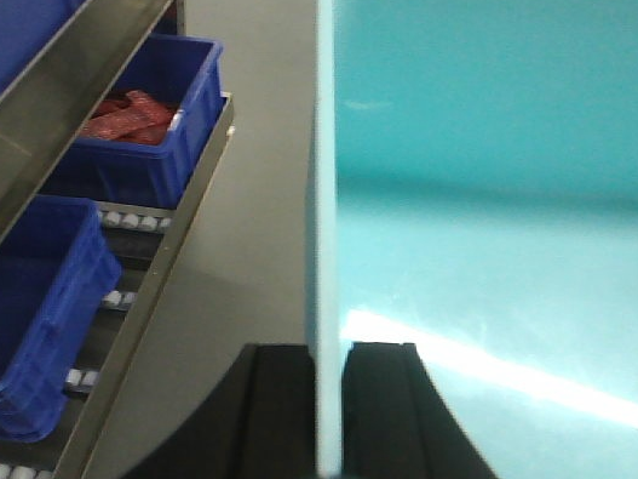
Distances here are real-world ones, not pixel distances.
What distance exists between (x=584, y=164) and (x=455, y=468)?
20.2 centimetres

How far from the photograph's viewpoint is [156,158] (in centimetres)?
113.7

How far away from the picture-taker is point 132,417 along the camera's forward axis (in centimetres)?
118.7

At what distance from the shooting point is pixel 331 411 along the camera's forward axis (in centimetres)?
9.3

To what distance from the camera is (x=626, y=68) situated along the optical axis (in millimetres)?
224

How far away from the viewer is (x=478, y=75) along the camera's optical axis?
0.22m

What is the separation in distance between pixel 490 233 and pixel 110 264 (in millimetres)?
967

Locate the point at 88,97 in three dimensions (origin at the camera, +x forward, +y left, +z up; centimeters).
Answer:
(62.8, 24.3, 15.0)

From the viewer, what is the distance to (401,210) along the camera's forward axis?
25.9 centimetres

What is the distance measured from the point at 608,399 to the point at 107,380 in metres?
0.97

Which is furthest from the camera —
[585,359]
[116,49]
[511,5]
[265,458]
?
[116,49]

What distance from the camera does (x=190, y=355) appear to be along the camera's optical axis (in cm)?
126.0

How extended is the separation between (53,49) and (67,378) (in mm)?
609

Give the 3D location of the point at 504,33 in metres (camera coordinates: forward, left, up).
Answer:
(0.205, -0.064, 0.072)

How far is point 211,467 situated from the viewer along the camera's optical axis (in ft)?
0.26

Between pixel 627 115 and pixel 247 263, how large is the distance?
121.1cm

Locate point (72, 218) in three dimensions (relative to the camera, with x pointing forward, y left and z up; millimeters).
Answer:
(997, 410, 35)

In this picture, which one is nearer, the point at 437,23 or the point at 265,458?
the point at 265,458

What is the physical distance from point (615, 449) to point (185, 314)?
1.17 meters

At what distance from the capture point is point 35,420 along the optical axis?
862mm

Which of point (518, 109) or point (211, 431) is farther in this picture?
point (518, 109)

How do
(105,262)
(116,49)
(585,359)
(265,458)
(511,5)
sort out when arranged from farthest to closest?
(105,262) > (116,49) > (585,359) > (511,5) > (265,458)

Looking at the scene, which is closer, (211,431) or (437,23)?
(211,431)
